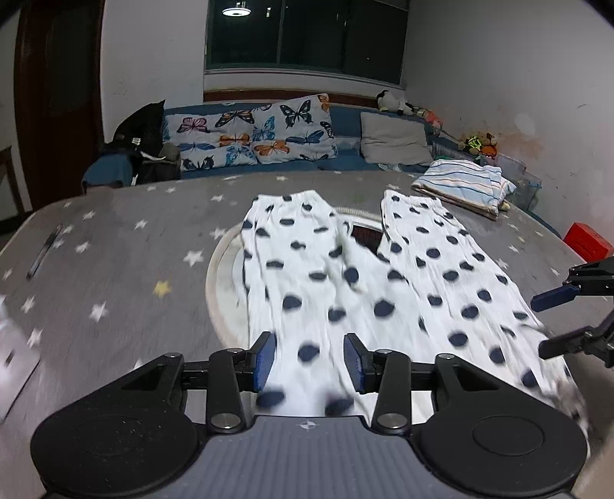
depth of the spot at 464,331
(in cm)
25.7 centimetres
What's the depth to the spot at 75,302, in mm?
240 millimetres
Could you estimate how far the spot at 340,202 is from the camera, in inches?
19.0 inches
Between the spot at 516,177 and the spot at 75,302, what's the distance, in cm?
207.1 centimetres
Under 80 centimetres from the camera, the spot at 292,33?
nope
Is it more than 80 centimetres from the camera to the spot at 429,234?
nope
